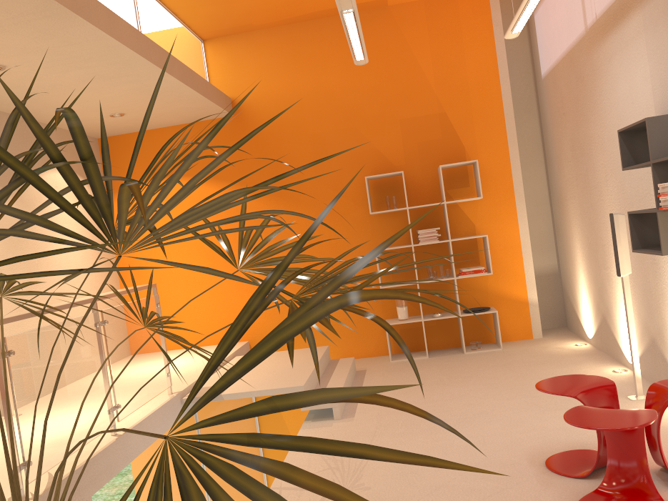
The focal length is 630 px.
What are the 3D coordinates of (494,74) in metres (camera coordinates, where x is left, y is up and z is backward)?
(-1.74, 1.91, -6.93)

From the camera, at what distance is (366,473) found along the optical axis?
12.3 ft

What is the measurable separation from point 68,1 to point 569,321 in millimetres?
5850

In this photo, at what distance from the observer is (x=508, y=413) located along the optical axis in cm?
453

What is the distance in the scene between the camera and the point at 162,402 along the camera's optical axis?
4.79m

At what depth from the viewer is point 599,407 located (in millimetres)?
3304

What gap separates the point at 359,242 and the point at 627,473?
174 inches

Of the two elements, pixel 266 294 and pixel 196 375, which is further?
pixel 196 375

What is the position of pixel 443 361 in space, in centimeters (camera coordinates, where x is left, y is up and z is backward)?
(-111, -114, -646)

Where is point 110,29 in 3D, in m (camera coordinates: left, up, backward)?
(1.50, 1.48, -4.23)

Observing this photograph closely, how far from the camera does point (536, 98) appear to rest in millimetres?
7378

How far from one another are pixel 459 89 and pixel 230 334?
6.31 m

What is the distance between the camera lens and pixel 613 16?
4.61 meters

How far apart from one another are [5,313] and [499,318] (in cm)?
493

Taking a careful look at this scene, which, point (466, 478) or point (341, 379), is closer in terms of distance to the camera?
point (466, 478)

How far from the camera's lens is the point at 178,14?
640 centimetres

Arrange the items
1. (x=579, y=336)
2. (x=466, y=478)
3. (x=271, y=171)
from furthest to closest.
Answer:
(x=271, y=171), (x=579, y=336), (x=466, y=478)

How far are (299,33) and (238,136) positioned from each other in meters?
1.34

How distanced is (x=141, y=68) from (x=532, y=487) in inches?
160

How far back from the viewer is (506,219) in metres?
6.98

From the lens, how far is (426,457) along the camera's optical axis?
2.90 ft

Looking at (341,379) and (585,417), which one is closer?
(585,417)

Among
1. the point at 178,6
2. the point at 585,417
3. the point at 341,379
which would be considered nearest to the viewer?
the point at 585,417
